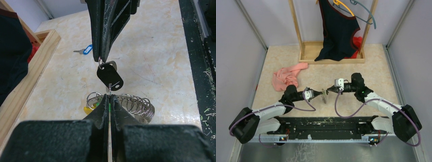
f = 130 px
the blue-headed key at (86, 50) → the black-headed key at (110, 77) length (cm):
32.5
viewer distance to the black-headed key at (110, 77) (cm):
15.8
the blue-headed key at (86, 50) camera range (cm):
45.6
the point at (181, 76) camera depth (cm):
29.2
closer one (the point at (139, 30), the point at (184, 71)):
point at (184, 71)
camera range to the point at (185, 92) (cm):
26.9
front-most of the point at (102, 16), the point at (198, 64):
point at (102, 16)
